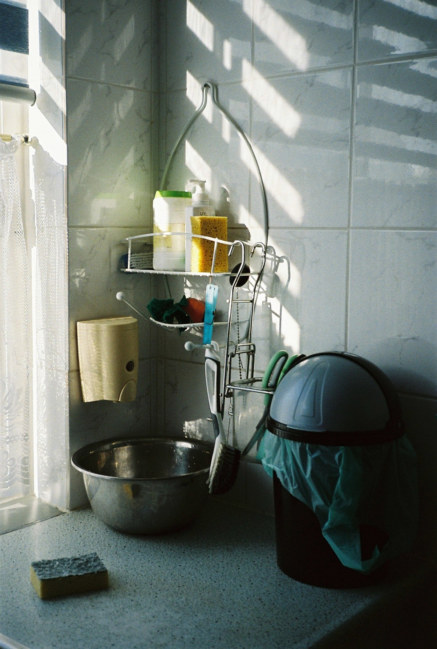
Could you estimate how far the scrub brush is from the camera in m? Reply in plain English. Depth: 1.61 meters.
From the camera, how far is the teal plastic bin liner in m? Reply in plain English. The depth is 1.40 meters.
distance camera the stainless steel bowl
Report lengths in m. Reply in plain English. Around 1.57 meters.
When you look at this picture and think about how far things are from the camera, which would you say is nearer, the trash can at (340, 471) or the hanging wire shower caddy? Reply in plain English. The nearer one is the trash can.
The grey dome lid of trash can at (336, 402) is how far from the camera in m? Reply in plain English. Estimated at 1.41 meters.
